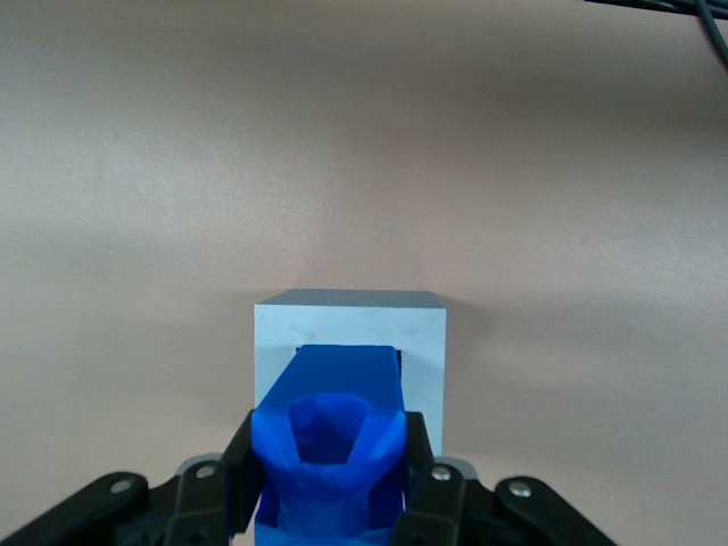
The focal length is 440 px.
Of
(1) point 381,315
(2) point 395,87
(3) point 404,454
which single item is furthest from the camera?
(2) point 395,87

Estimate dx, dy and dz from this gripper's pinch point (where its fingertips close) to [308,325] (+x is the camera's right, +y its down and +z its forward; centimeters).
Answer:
(-1.9, -2.9, 5.2)

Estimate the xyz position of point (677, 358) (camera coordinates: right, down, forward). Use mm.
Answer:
(202, 56, 284)

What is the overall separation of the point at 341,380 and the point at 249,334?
0.488ft

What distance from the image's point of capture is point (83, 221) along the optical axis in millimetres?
288

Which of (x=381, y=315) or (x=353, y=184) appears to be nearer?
(x=381, y=315)

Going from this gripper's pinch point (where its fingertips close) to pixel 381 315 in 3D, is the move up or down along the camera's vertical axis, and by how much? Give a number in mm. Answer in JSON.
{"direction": "up", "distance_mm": 34}

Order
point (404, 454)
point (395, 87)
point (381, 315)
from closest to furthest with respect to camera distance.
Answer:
point (404, 454) < point (381, 315) < point (395, 87)

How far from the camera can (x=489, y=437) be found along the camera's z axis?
0.943 feet

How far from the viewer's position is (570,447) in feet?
0.940

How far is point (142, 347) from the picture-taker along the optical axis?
290 mm

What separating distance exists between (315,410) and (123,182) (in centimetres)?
23.0

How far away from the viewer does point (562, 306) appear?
0.933 feet

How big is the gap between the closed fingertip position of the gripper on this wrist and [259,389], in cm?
6.6

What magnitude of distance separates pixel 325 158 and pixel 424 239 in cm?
8.3

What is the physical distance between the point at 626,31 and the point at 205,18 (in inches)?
10.72

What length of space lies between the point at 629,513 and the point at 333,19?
14.84 inches

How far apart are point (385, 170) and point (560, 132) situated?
0.116m

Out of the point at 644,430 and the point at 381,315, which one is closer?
the point at 381,315

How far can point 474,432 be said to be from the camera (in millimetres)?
287

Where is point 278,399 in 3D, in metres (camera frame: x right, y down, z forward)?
(-0.029, 0.040, 0.138)

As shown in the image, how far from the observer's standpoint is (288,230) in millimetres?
286

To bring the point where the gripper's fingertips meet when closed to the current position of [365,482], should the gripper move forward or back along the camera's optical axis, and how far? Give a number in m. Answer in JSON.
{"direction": "back", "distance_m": 0.038}

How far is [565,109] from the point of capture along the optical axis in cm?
28.1

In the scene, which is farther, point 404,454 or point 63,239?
point 63,239

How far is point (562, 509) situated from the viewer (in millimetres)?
92

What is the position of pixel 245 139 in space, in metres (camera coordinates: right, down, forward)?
(-0.081, -0.087, 0.284)
